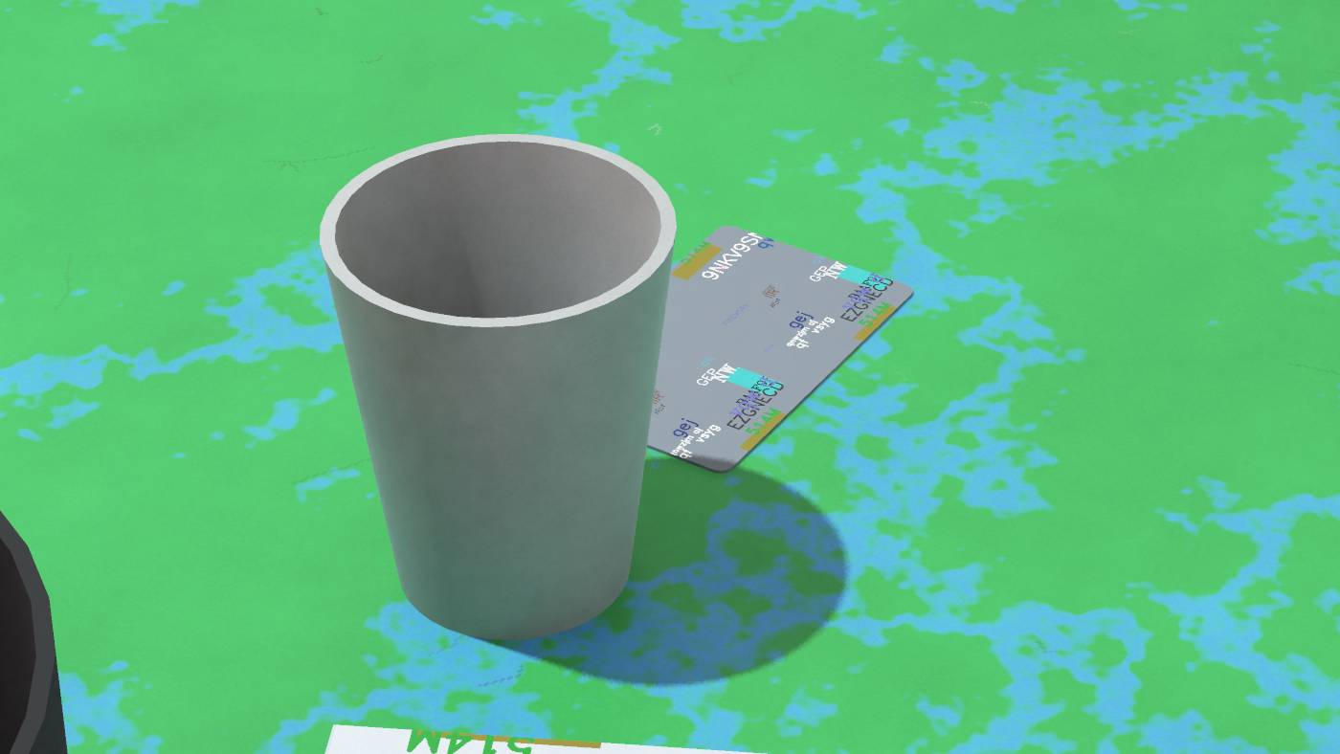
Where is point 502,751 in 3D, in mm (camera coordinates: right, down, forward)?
(-31, 69, 604)

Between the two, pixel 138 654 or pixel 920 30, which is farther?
pixel 920 30

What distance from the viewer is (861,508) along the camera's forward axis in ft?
2.324

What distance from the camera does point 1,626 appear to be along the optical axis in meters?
0.565

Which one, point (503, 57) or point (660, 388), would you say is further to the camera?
point (503, 57)

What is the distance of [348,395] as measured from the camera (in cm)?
74.4

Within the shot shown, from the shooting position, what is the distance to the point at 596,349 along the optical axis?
0.628 metres

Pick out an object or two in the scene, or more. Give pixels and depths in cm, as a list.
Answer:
- cup [504, 400]: 62.8 cm

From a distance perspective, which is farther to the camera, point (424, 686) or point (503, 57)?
point (503, 57)

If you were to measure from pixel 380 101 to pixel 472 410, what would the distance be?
0.237 meters

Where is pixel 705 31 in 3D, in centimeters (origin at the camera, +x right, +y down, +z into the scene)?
(1.0, -9.3, 88.0)

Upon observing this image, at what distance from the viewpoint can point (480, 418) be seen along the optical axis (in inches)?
24.87

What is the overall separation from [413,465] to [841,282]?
165mm

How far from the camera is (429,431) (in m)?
0.638

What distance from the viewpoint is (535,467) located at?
25.25 inches

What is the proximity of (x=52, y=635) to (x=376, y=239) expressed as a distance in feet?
0.521

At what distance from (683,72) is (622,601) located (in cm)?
21.9

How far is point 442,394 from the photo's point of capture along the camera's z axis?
2.065 feet
